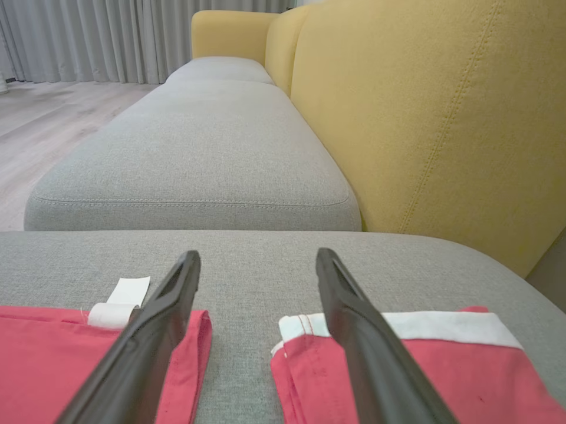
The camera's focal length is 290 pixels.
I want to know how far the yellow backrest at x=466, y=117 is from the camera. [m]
0.381 m.
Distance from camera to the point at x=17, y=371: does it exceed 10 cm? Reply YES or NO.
YES.
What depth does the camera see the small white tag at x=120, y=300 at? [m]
0.199 m.
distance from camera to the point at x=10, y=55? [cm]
277.3 cm.
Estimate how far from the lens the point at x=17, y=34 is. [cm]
271.3 cm.
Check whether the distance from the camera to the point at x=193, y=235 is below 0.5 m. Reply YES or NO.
YES.
